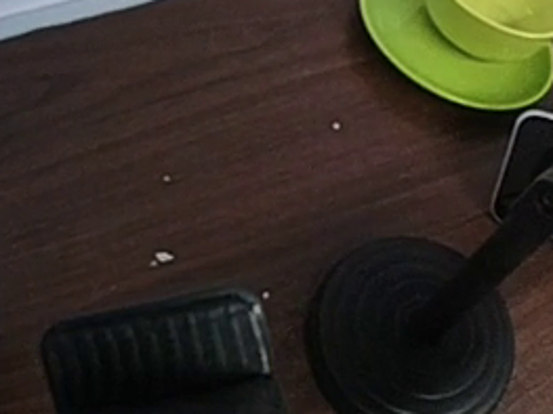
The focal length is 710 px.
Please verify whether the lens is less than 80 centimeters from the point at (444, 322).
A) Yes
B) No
A

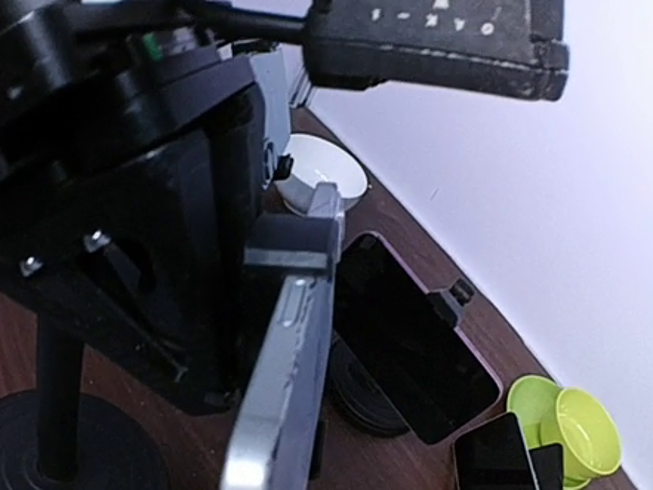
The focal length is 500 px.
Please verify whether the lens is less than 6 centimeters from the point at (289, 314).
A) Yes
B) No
B

